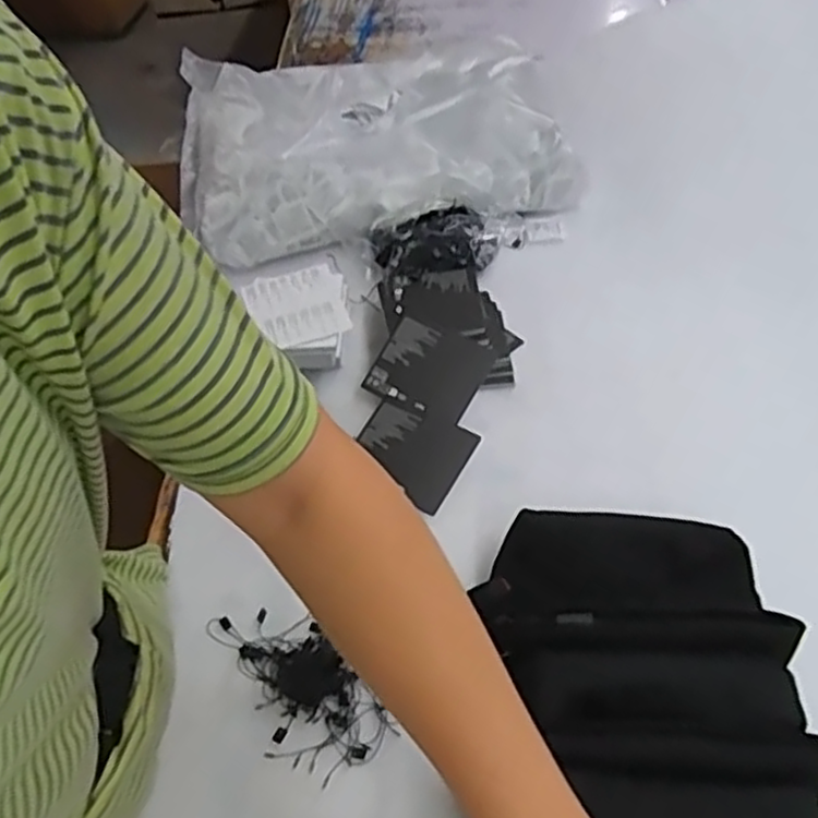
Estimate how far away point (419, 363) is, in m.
0.715
